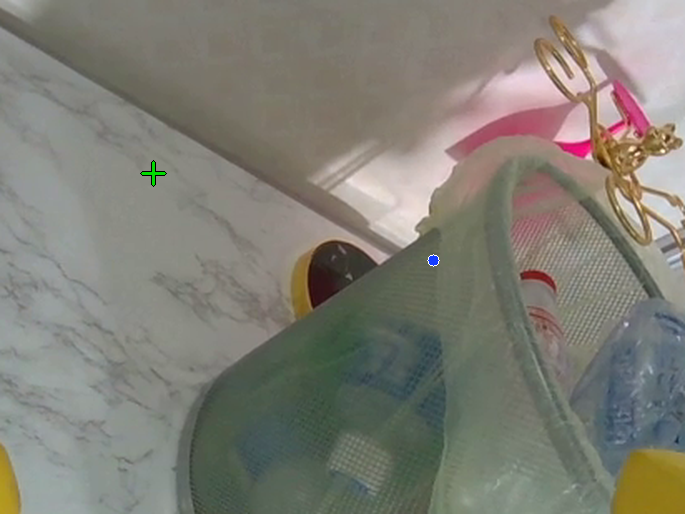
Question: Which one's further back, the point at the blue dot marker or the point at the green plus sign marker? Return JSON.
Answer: {"estimate": "point at the green plus sign marker"}

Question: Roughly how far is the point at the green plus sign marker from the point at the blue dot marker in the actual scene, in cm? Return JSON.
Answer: {"estimate_cm": 31.8}

